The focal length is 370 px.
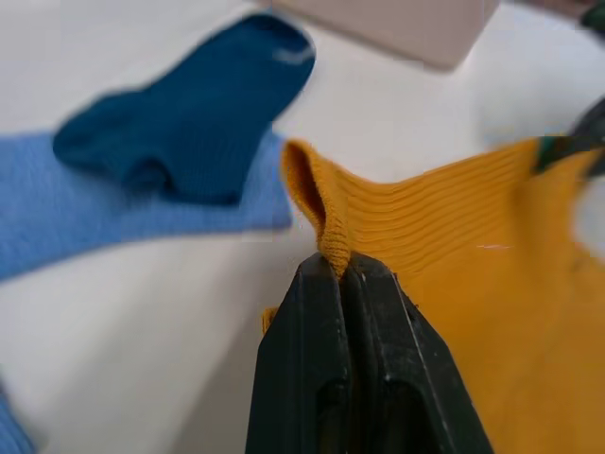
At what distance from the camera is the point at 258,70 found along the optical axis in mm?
247

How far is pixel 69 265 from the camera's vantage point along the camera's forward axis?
13.9cm

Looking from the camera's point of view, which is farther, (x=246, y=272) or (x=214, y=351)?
(x=246, y=272)

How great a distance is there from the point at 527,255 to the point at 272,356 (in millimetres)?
155

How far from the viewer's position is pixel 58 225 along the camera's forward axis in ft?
0.476

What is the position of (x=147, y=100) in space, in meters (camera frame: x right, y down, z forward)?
(-0.082, -0.066, 0.197)

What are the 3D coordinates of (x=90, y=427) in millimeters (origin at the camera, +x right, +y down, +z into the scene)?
(-62, 59, 108)

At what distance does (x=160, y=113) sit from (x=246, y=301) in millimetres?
108

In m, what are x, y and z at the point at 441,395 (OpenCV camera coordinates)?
(0.021, 0.025, 0.055)

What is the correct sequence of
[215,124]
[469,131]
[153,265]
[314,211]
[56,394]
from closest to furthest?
[314,211] < [56,394] < [153,265] < [215,124] < [469,131]

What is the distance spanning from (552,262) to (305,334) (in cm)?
15.9

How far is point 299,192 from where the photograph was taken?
0.300ft

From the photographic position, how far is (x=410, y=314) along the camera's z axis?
0.067m

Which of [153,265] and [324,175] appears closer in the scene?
[324,175]

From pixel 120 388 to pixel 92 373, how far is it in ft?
0.035

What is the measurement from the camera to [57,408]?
10.9cm

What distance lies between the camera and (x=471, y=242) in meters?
0.166

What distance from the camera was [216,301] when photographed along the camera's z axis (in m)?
0.141

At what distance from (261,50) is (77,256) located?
192 millimetres

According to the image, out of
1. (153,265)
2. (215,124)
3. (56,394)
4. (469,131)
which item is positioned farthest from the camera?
(469,131)

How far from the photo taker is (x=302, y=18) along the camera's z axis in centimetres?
32.8

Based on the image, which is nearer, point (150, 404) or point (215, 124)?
point (150, 404)
